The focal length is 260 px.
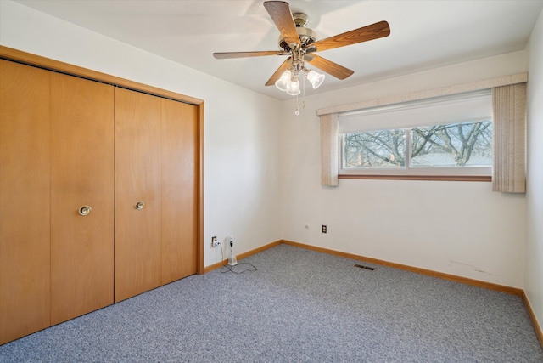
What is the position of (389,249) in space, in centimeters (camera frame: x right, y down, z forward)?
(150, 87, 326)

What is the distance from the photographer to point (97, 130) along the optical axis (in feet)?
7.23

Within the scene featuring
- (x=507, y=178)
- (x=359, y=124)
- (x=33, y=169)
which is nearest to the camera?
(x=33, y=169)

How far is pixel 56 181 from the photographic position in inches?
78.9

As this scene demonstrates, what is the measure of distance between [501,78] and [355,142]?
1611 mm

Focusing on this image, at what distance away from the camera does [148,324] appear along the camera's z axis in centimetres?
203

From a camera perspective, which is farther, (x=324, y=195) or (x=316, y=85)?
(x=324, y=195)

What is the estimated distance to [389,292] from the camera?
2.56 m

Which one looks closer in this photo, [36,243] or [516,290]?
[36,243]

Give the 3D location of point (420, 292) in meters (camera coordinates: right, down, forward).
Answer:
(1.48, 1.10, 2.53)

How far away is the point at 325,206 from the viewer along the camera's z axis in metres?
3.81

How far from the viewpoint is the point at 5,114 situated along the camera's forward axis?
1769 millimetres

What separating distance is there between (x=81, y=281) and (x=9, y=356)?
58 centimetres

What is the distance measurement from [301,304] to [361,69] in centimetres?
257

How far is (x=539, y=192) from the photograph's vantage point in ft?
6.31

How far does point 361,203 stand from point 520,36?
221 centimetres

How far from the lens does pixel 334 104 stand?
366cm

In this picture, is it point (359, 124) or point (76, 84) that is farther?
point (359, 124)

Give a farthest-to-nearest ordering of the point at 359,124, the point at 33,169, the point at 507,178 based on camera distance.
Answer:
the point at 359,124
the point at 507,178
the point at 33,169

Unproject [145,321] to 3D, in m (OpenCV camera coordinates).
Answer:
(-1.02, 1.13, 2.07)

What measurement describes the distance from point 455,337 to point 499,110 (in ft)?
6.93

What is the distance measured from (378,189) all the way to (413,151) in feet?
2.00

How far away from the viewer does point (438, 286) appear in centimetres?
268
